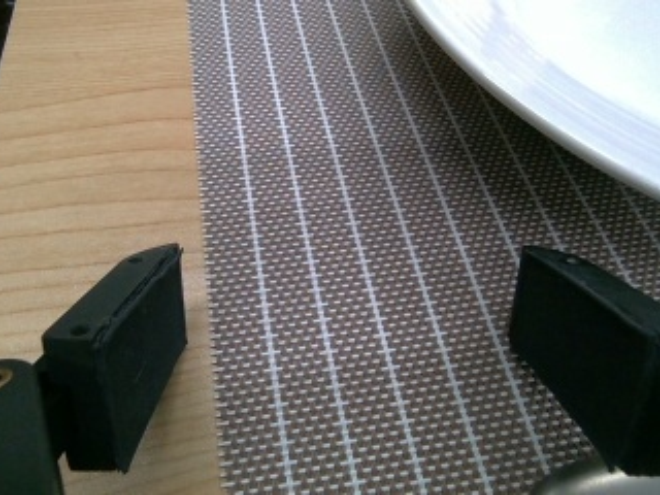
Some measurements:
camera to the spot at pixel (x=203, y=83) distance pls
~14.1 cm

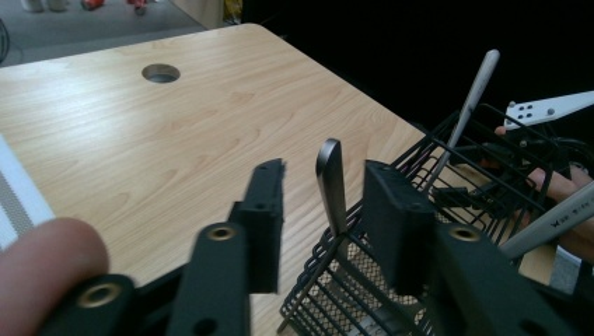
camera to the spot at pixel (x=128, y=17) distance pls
~184.2 cm

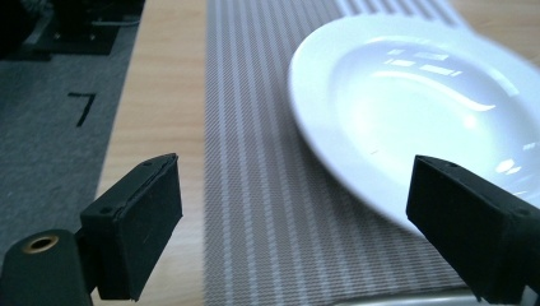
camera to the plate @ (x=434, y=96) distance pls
~23.3 cm

